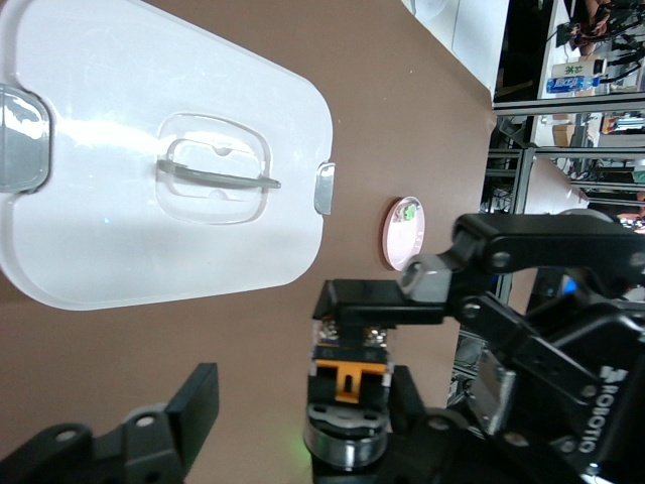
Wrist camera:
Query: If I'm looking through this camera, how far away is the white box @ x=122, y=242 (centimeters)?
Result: 30.5 centimeters
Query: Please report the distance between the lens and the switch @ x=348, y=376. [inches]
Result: 6.4 inches
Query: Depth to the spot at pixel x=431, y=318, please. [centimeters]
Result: 17.9 centimeters
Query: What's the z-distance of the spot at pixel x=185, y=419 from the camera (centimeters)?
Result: 12.2 centimeters
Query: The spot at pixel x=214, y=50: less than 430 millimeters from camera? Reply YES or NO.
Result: YES
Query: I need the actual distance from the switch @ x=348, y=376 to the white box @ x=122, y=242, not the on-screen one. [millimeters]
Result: 228 millimeters
